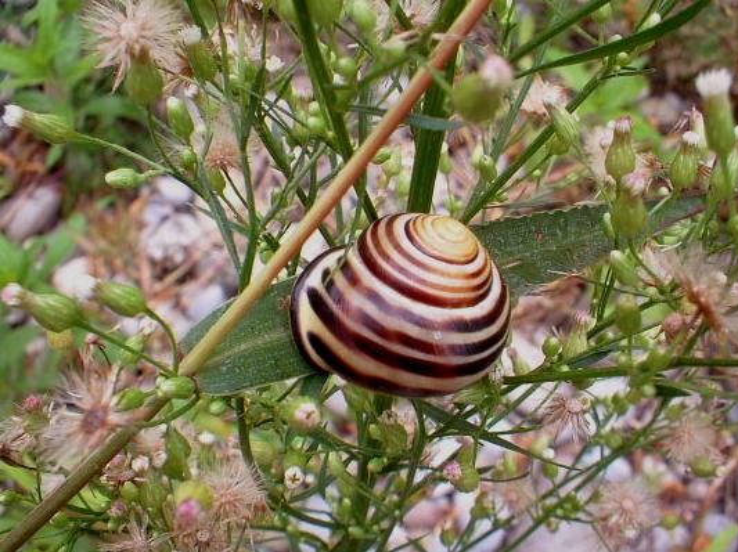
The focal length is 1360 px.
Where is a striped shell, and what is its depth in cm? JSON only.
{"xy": [405, 307], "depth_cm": 13.2}
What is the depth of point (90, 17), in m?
0.139
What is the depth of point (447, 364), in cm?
13.3
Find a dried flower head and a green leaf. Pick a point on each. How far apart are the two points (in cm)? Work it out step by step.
Dried flower head: at (82, 414), depth ≈ 13.0 cm
Green leaf: at (506, 244), depth ≈ 14.8 cm
Difference in the image plane ≈ 4.5 cm
Depth difference = 14.8 - 13.0 = 1.8 cm
Total distance = sqrt(difference in the image plane^2 + depth difference^2) = sqrt(4.5^2 + 1.8^2) = 4.8 cm
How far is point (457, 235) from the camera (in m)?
0.134
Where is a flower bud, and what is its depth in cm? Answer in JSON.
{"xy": [717, 109], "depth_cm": 13.1}
